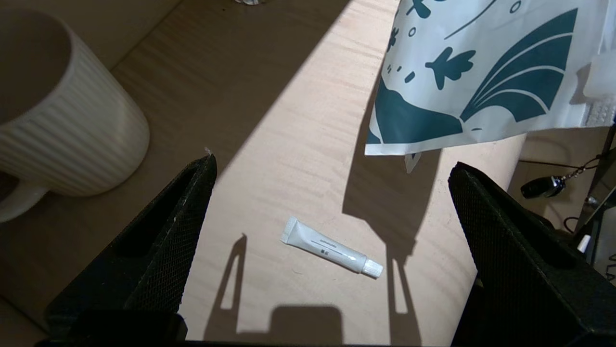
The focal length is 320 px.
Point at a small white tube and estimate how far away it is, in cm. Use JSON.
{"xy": [331, 248], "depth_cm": 21.5}
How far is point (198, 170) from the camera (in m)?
0.11
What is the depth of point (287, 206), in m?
0.24
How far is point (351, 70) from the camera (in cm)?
28.6
